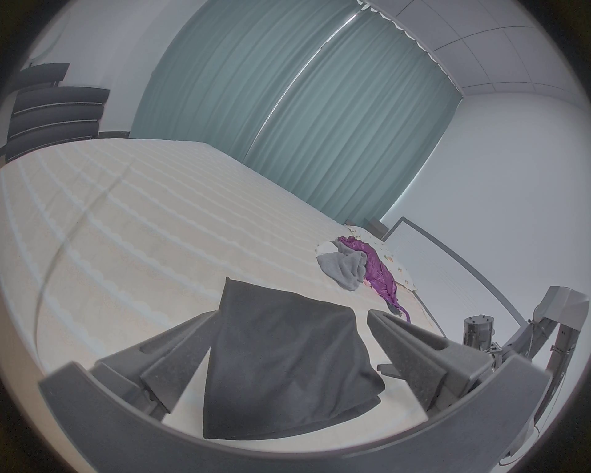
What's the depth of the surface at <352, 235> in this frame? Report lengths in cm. ~137.8 cm
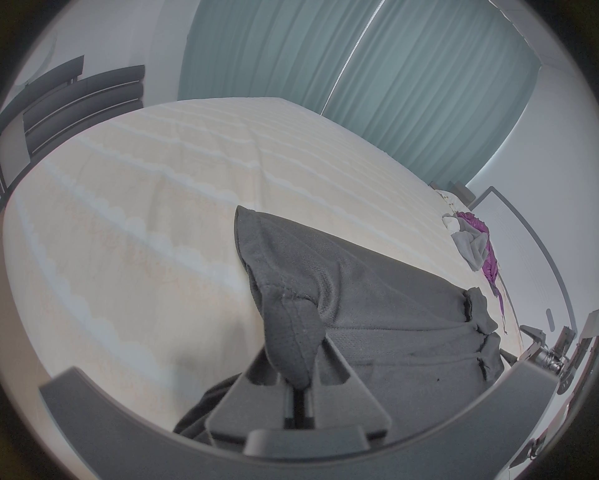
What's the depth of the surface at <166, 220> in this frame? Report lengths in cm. ~11.5 cm
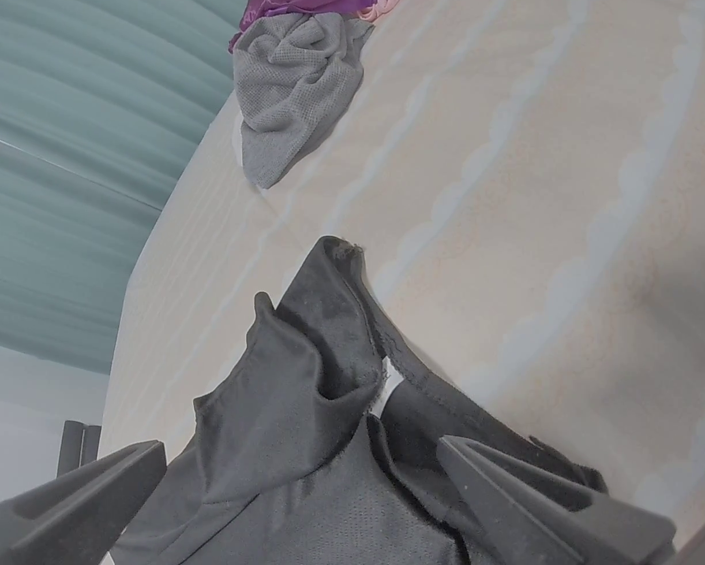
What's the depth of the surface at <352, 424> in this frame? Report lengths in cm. ~13.1 cm
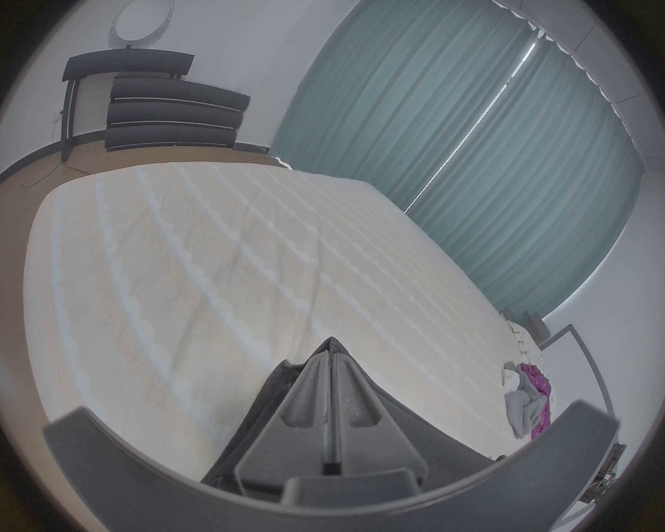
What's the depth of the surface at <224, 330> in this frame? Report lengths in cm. ~15.4 cm
